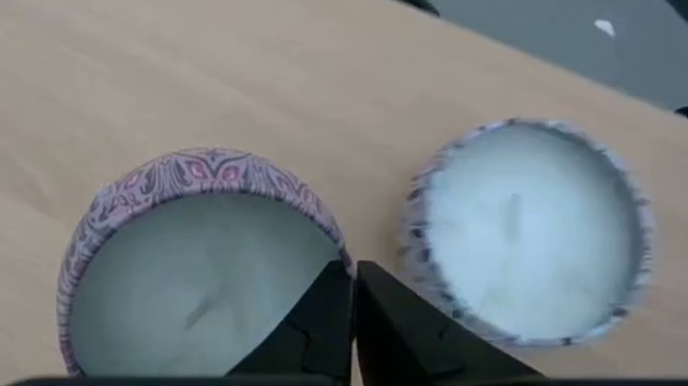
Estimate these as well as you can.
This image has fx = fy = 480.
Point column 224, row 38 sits 163 millimeters from the camera.
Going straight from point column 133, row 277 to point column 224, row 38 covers 93 millimeters.
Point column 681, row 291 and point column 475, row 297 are 89 millimeters apart.
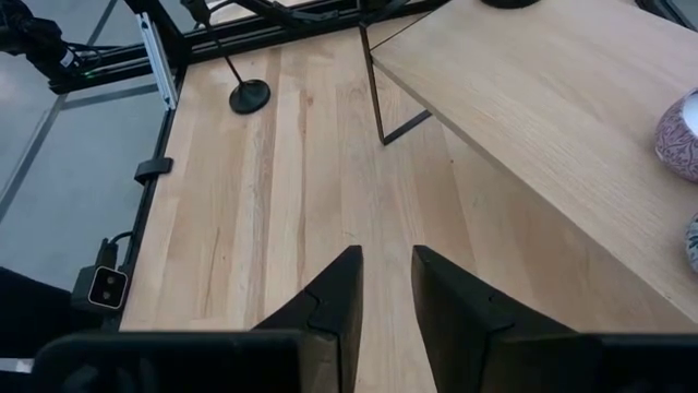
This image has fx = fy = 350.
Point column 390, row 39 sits 346 millimeters from the camera.
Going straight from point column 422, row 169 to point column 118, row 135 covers 2023 millimeters.
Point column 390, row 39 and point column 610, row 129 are 205 millimeters apart.
